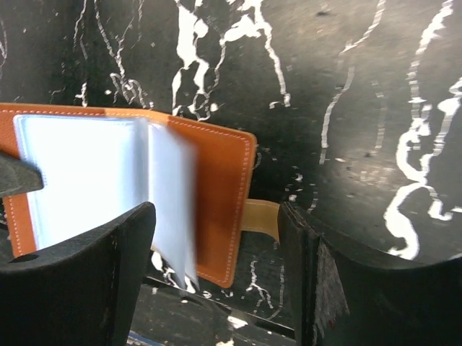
**how far the orange-brown cover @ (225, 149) from gripper fingers
Answer in a sentence.**
The gap between the jaw tips and the orange-brown cover is about 3.5 centimetres.

